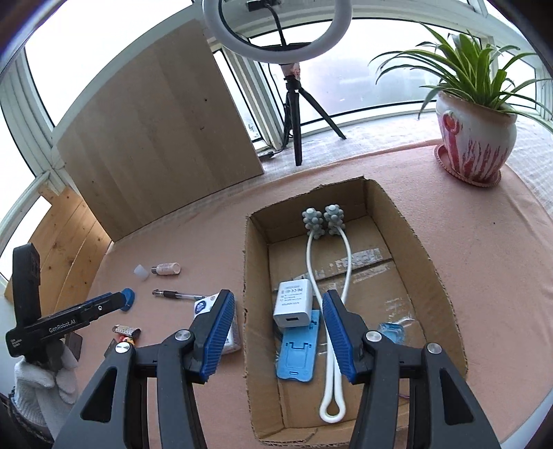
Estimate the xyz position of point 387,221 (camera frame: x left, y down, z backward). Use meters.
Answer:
(-0.128, -0.022, -0.223)

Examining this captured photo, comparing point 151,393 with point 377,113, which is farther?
point 377,113

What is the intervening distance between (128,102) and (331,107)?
526mm

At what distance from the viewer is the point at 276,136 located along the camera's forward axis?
496 millimetres

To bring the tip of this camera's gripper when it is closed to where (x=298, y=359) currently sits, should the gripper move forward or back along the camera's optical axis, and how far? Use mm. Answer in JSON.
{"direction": "forward", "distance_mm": 57}

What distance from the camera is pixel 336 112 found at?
502mm

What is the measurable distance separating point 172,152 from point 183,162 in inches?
1.41

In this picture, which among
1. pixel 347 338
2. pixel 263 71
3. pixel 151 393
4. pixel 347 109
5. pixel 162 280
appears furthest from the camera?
pixel 347 109

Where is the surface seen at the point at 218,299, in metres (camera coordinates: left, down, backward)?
(0.030, 0.031, -0.103)

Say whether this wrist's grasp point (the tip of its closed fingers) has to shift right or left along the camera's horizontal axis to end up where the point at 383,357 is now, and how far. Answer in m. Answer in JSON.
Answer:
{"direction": "right", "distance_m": 0.037}

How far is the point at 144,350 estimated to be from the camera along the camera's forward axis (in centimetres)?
6.6

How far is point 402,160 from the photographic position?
33.7cm

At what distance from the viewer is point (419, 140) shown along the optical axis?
0.364 meters

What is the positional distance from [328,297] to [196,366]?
0.072 meters

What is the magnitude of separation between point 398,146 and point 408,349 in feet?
1.417

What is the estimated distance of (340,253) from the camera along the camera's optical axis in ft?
0.844

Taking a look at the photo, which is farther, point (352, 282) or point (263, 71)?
point (263, 71)

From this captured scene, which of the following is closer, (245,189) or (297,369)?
(297,369)

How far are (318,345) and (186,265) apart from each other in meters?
0.267

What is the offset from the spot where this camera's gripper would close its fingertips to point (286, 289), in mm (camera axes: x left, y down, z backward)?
(-9, 16, -92)

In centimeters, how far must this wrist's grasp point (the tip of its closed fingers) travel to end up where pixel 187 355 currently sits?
7.2

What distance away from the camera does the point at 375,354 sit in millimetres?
64

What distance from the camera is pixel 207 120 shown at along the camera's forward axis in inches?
15.01

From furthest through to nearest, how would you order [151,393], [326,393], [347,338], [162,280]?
[162,280] → [151,393] → [326,393] → [347,338]

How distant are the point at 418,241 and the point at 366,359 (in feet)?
0.477

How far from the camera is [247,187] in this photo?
1.476ft

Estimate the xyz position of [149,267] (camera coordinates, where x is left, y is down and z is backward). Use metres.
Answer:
(0.274, 0.060, -0.395)
